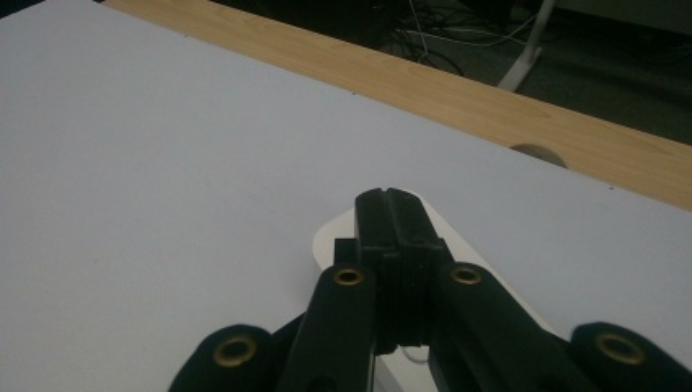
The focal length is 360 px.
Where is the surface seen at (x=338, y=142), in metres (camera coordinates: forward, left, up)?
(0.261, 0.005, 0.039)

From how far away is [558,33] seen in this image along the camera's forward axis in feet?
5.343

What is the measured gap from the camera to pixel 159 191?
0.235 metres

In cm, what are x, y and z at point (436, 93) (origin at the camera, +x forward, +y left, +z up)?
(32.4, -8.3, 9.3)

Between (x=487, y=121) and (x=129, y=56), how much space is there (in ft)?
1.105

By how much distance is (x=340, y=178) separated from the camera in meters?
0.241

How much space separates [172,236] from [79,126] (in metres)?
0.144

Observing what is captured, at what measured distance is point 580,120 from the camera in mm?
303

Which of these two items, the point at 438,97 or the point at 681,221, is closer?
the point at 681,221

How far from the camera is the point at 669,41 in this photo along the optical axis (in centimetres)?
148.4

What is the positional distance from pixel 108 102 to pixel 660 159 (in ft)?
1.459

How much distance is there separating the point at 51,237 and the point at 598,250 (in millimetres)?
326

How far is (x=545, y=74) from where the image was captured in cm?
143.2

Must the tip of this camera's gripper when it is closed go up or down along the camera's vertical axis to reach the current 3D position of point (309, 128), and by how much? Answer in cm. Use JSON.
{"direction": "up", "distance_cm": 5.8}

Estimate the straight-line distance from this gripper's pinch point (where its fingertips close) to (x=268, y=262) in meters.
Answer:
0.109

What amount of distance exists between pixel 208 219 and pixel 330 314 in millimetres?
182

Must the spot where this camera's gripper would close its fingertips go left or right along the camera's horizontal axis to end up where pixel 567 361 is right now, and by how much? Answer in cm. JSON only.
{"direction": "right", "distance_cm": 2.3}

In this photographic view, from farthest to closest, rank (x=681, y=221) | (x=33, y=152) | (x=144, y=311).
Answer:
(x=33, y=152) → (x=681, y=221) → (x=144, y=311)

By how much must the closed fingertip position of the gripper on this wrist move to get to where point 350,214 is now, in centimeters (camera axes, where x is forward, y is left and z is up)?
(7.2, 0.6, -0.3)

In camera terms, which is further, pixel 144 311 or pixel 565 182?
pixel 565 182

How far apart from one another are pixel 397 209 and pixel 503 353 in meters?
0.038

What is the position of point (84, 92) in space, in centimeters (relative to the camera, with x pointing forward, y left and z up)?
(30.2, 22.4, 8.9)

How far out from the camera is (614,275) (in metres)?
0.196

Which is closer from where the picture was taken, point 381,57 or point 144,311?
point 144,311

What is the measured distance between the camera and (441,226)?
0.179 metres

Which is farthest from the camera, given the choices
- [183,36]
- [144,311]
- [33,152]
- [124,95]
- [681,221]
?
[183,36]

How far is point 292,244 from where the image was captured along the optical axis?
210 millimetres
